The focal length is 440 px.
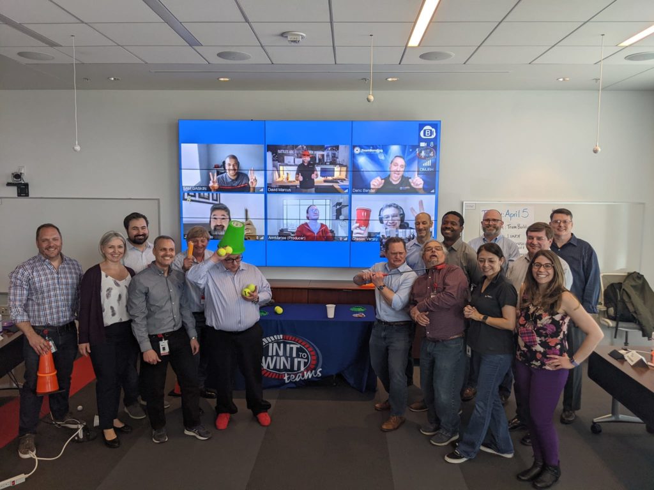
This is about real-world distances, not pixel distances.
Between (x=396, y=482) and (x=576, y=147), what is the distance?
4.46m

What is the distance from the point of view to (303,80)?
488 centimetres

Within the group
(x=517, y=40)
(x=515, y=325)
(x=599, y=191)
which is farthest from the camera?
(x=599, y=191)

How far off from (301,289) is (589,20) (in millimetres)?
3597

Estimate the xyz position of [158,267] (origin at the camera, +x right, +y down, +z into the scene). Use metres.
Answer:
(-1.20, 0.16, 3.12)

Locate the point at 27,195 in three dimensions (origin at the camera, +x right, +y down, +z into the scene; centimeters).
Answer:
(-380, -63, 554)

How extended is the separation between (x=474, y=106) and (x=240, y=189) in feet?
9.86

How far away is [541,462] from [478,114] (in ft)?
12.8

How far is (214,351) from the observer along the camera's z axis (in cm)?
336

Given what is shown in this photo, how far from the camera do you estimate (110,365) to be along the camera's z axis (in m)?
3.11

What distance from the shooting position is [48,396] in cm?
359

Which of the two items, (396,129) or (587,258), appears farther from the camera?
(396,129)

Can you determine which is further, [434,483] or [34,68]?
[34,68]

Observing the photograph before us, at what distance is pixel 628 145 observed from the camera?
5.21 m

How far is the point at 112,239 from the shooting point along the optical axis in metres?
3.07

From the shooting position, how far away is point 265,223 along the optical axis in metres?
5.34

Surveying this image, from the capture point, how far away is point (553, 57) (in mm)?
3941

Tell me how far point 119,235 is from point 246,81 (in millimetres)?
2619

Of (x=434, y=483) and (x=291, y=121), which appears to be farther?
(x=291, y=121)

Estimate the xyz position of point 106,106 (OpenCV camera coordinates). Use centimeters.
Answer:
(-276, -174, 547)

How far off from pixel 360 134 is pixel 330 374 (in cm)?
279

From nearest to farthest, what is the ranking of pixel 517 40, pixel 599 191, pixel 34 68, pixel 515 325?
pixel 515 325 → pixel 517 40 → pixel 34 68 → pixel 599 191

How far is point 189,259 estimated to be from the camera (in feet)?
11.2
